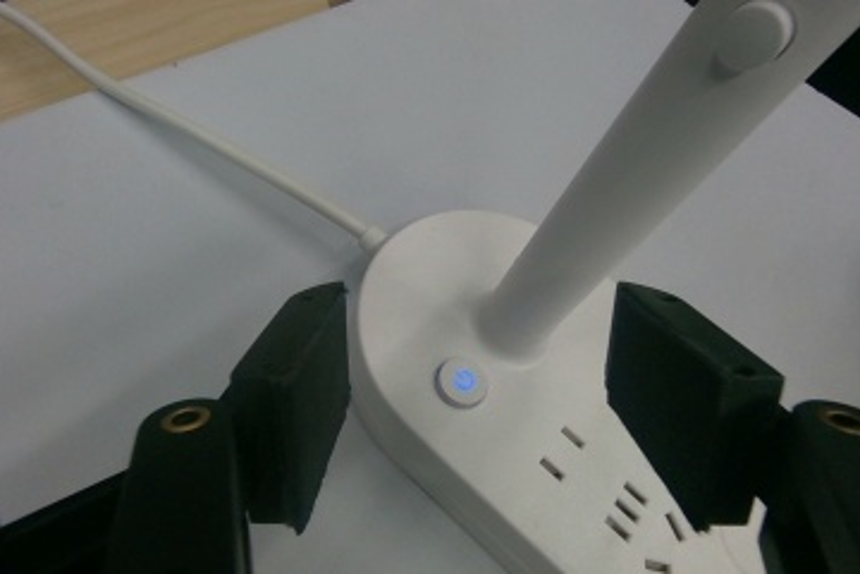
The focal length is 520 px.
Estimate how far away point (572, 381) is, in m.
0.17
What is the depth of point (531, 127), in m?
0.28
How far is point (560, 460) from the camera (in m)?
0.15
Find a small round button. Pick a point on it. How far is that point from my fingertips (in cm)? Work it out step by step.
Where the fingertips would meet: pixel (476, 321), depth: about 11.4 cm
Small round button: pixel (462, 381), depth: about 15.5 cm
Ahead = object depth - fingertip depth = 15.5 - 11.4 = 4.1 cm
Right of the fingertips: about -0.1 cm
Down from the fingertips: about 2.1 cm
Straight-line distance = sqrt(ahead^2 + right^2 + down^2) = sqrt(4.1^2 + (-0.1)^2 + 2.1^2) = 4.6 cm
